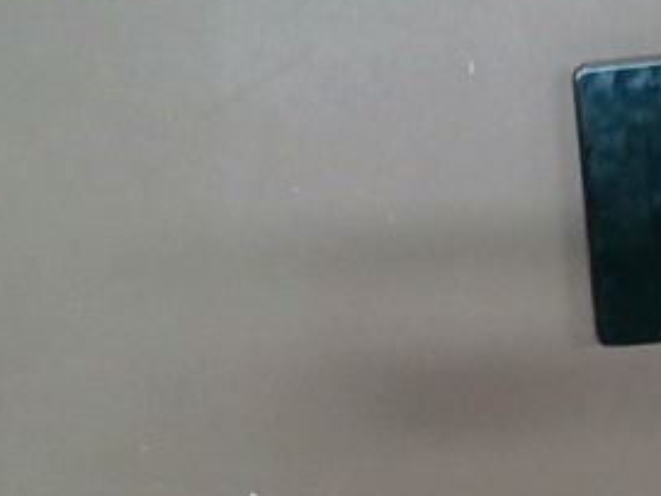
| viewer distance to the phone located at 652,203 | 0.494 m |
| sensor-to-point at 569,18 distance | 0.493 m |
| the point at 472,475 distance from viewpoint | 0.548 m |
| the point at 275,200 range from camera | 0.535 m |
